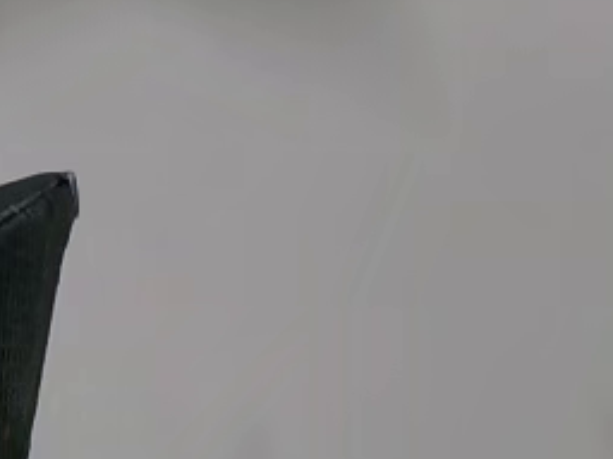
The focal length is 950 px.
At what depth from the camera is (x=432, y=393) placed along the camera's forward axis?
0.215 metres

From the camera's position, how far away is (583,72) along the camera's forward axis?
27.4 cm

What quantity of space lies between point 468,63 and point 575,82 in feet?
0.103

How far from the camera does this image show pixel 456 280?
0.760 ft

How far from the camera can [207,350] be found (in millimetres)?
221

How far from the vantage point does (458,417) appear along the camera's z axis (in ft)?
0.693

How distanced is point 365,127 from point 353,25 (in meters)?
0.041

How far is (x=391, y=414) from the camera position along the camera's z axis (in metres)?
0.212

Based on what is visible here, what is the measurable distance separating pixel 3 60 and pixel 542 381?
17.6 centimetres

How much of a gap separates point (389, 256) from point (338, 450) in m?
0.051

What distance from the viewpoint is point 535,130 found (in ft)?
0.856

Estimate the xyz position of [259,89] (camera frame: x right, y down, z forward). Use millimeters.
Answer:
(-13, -40, 269)

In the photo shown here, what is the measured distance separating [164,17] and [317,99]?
58mm

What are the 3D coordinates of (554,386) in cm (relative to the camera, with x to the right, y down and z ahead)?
(5.5, 3.4, 21.5)

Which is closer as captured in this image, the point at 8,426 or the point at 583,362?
the point at 8,426

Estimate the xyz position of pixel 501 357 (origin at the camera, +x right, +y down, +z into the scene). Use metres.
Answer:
(0.044, 0.029, 0.220)

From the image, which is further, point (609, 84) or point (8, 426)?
point (609, 84)

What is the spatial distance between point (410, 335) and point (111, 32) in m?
0.133

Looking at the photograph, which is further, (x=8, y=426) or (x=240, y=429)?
(x=240, y=429)

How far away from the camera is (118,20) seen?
28.6 centimetres

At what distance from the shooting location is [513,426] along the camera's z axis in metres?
0.210
